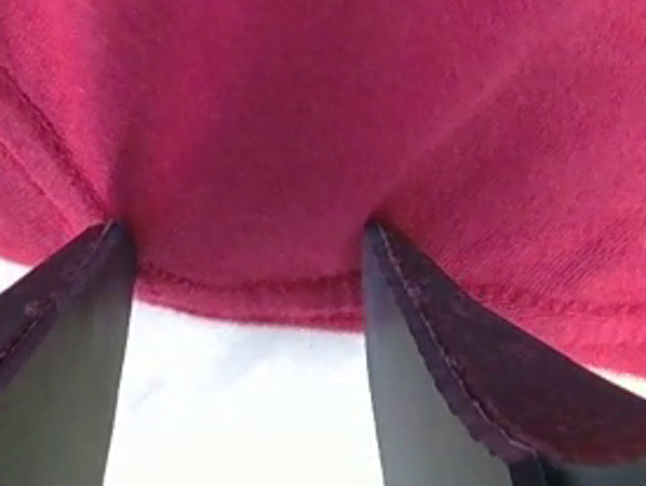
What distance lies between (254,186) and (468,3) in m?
0.04

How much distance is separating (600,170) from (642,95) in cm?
1.3

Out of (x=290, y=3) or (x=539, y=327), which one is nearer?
(x=290, y=3)

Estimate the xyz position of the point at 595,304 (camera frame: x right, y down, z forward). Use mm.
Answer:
(44, 9, 152)

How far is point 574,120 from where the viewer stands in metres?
0.13

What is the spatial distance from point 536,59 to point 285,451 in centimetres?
10.6

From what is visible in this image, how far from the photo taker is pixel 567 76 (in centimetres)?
12.5

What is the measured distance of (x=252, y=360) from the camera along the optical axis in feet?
0.58

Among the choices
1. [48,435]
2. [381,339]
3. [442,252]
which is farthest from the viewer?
[442,252]

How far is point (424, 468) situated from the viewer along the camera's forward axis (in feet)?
0.30

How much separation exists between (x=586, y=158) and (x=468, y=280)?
1.15 inches

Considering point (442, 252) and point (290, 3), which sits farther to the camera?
point (442, 252)

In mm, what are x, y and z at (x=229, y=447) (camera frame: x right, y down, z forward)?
(-20, 43, 198)

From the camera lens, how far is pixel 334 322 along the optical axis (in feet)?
0.54

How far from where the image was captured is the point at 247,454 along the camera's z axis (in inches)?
7.85

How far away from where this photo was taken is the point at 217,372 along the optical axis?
18.1 cm

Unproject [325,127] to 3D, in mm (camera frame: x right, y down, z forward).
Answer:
(0, -17, 136)

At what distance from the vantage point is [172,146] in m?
0.14

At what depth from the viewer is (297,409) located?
0.19 metres

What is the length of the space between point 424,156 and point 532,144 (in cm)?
1.6

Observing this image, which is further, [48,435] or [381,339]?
[381,339]

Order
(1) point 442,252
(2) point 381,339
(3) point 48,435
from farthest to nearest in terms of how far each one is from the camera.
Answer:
(1) point 442,252 > (2) point 381,339 > (3) point 48,435

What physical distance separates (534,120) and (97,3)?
64 millimetres
